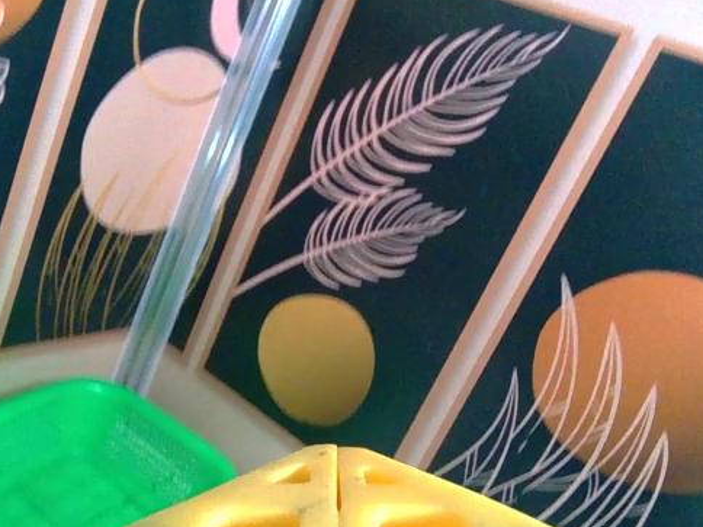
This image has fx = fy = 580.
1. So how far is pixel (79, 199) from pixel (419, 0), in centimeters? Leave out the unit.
46.6
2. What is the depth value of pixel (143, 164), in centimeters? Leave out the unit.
71.7
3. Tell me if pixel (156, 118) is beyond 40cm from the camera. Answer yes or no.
yes
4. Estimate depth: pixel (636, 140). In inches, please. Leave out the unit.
23.6
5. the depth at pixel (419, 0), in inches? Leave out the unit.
27.0
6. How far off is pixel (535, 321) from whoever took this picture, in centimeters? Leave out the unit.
65.1
